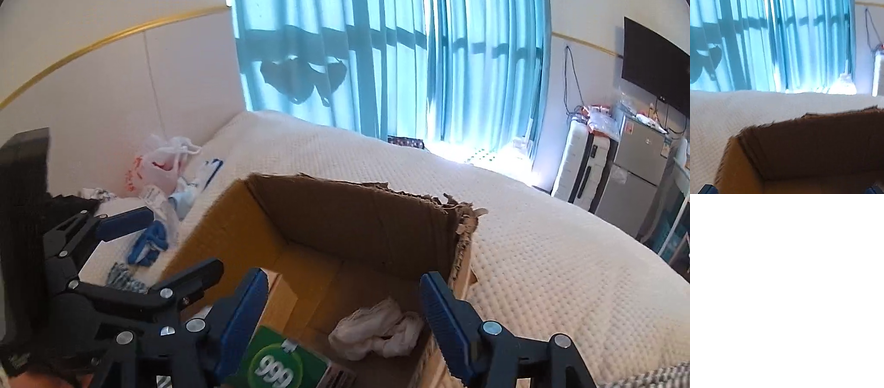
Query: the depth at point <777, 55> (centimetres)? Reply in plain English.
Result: The distance between the lens and point <777, 55> is 206.9cm.
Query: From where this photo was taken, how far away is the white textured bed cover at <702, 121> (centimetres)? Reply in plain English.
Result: The white textured bed cover at <702, 121> is at a depth of 45.5cm.
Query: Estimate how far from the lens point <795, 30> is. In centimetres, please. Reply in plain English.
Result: Point <795, 30> lies at roughly 195.6cm from the camera.
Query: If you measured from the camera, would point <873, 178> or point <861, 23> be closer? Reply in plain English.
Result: Between point <861, 23> and point <873, 178>, the nearer to the camera turns out to be point <873, 178>.
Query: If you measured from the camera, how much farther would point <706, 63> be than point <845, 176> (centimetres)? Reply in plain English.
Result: How much farther point <706, 63> is than point <845, 176> from the camera: 74.3cm.
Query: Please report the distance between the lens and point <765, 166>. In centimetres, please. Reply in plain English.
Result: In this image, the depth of point <765, 166> is roughly 25.9cm.
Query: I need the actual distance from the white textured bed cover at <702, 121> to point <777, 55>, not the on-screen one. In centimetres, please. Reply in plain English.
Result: distance from the white textured bed cover at <702, 121> to point <777, 55> is roughly 170.4cm
